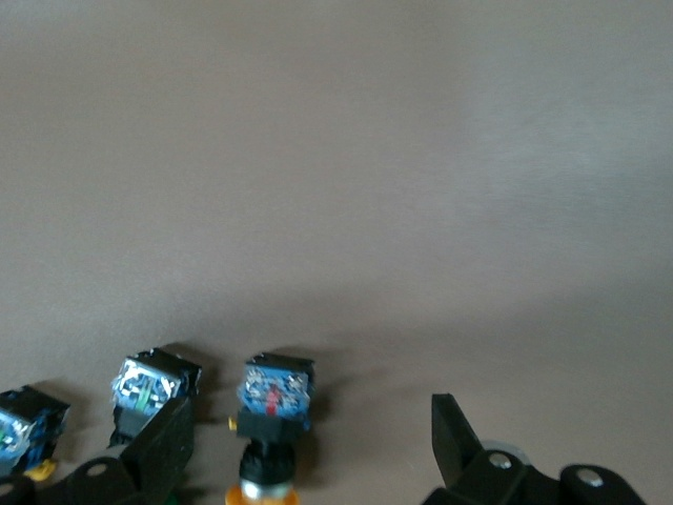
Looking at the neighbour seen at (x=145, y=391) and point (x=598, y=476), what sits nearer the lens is point (x=598, y=476).
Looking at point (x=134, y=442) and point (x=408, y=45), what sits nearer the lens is point (x=134, y=442).
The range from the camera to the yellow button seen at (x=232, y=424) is 21 cm.
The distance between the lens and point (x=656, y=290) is 21 cm.
